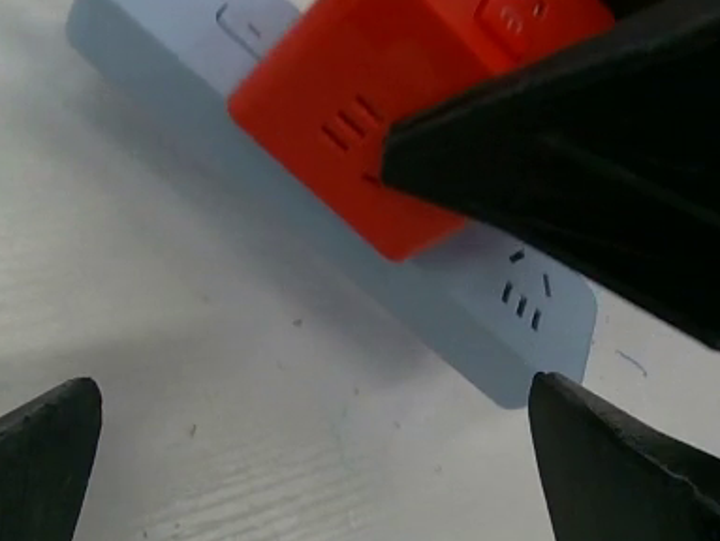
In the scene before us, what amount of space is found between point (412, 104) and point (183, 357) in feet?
0.371

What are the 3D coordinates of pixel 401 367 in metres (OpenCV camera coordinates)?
(0.015, 0.035, 0.265)

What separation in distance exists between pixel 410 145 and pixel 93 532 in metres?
0.134

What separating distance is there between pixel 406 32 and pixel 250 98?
1.62 inches

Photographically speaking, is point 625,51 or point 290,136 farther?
point 290,136

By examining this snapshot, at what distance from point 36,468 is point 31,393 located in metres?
0.084

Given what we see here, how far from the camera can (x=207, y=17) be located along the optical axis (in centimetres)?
17.7

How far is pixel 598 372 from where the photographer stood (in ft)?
1.076

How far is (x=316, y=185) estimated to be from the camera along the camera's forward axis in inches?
6.67

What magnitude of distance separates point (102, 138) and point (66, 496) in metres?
0.123

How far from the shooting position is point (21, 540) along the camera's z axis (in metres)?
0.111

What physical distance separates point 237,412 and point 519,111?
0.137 m

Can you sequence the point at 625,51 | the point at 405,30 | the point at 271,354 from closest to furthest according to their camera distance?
the point at 625,51
the point at 405,30
the point at 271,354

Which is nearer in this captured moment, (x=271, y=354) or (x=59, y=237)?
(x=59, y=237)

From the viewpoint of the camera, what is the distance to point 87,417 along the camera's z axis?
14.1 centimetres

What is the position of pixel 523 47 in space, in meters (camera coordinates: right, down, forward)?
(0.032, -0.043, 0.141)

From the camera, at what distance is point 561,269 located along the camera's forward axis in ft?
0.733

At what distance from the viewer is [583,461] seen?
116 mm

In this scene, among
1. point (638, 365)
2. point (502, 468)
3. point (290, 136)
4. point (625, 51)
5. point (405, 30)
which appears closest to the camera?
point (625, 51)

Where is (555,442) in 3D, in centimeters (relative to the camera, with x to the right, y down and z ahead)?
(3.5, 3.0, 13.0)

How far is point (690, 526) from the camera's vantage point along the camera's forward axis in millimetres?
80

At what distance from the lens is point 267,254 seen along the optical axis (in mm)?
243

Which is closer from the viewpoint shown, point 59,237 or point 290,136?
point 290,136
